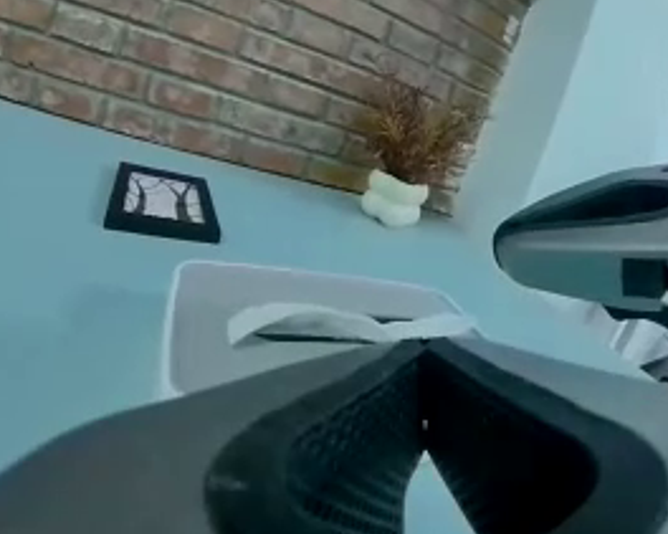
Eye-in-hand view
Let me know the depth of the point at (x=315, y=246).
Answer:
482 mm
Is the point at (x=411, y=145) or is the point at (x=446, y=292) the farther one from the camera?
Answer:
the point at (x=411, y=145)
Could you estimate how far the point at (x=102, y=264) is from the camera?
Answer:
308 mm
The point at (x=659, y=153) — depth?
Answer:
1035 mm
